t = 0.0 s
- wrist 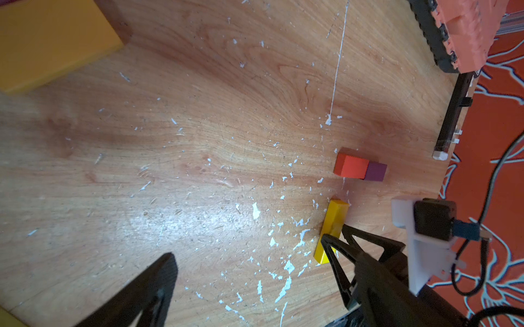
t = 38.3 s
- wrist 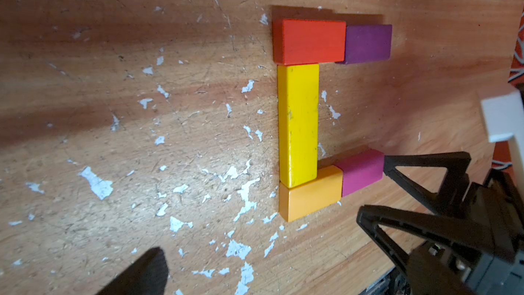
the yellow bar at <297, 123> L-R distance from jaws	0.4in to the right
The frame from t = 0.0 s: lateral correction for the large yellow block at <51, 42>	left
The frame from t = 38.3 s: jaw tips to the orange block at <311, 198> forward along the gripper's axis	3.9in
